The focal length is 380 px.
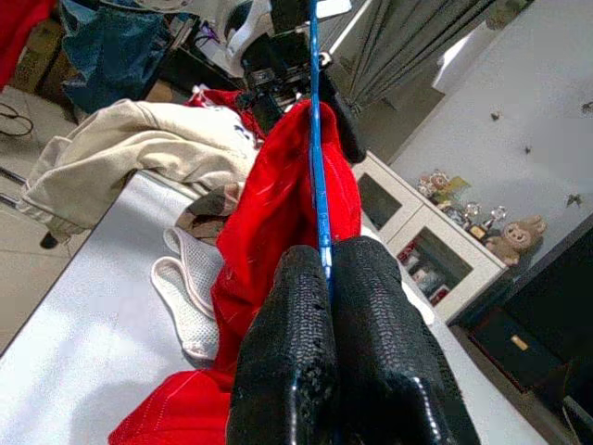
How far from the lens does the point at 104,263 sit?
11.26 inches

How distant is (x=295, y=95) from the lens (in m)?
0.286

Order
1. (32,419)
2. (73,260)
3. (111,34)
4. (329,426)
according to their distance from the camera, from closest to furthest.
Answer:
(329,426) → (32,419) → (73,260) → (111,34)

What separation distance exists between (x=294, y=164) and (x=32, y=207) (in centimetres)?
36.2

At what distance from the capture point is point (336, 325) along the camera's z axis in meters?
0.067

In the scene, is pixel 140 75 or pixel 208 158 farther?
pixel 140 75

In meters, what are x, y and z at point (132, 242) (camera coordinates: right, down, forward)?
(-0.143, 0.023, 0.328)

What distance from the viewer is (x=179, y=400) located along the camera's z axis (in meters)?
0.190

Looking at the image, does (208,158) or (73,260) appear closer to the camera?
(73,260)

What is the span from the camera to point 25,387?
0.603 ft

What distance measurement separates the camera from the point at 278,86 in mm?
274

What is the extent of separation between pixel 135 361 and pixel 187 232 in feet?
0.549

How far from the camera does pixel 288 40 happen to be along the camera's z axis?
0.269 metres

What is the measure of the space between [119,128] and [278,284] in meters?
0.509

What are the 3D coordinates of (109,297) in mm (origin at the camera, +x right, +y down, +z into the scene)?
(-130, 57, 263)

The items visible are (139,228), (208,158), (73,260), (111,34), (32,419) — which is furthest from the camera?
(111,34)

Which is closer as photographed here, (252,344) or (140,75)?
(252,344)

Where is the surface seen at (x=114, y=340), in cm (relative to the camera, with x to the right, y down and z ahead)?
(-11.5, 7.9, 23.7)

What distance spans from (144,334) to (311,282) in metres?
0.224

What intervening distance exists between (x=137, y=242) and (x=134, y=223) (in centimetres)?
3.0

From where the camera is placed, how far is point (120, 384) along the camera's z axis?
0.709ft

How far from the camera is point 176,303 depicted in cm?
29.6

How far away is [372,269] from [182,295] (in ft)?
0.859
